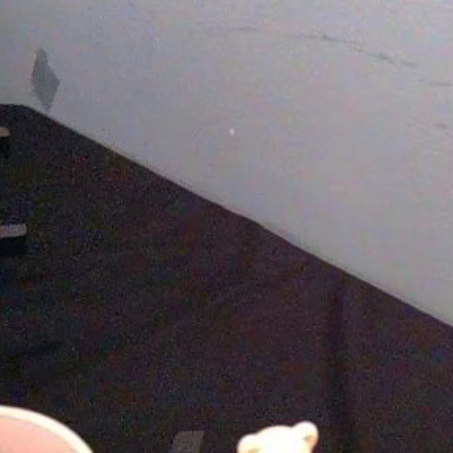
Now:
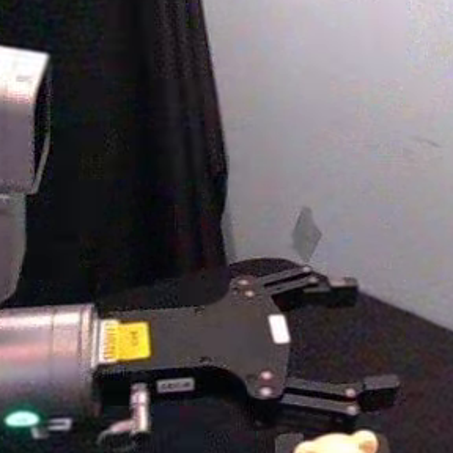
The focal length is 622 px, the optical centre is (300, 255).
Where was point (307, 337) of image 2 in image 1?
[27, 188]
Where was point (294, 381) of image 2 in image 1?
out of view
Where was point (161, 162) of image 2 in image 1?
out of view
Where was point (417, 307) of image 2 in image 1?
[146, 160]
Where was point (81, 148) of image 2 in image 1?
out of view
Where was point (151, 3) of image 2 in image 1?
out of view
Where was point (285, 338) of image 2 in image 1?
out of view
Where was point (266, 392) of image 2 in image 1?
out of view
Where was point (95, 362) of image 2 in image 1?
out of view
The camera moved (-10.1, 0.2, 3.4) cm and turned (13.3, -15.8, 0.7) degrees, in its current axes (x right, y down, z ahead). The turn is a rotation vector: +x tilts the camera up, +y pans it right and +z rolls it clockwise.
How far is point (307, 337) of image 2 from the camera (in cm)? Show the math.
In image 1: (27, 188)
Lens distortion: small
With the camera's turn undone = (27, 188) rotated by (-13.3, 15.8, -0.7) degrees = (214, 336)
Parallax in x = 214 - 307 = -93 px
Pixels from centre = 214 - 300 = -86 px
Depth = (focal length * move right - pixels from centre * move ahead) / parallax = (622 * (-10.1) - (-86) * 3.4) / (-93) = (-6282.2 - (-292.4)) / (-93) = -5989.8 / (-93) = 64.4 cm
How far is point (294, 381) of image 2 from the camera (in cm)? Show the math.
In image 1: out of view, so can't triangulate
Depth by eye ≈ 30.4 cm
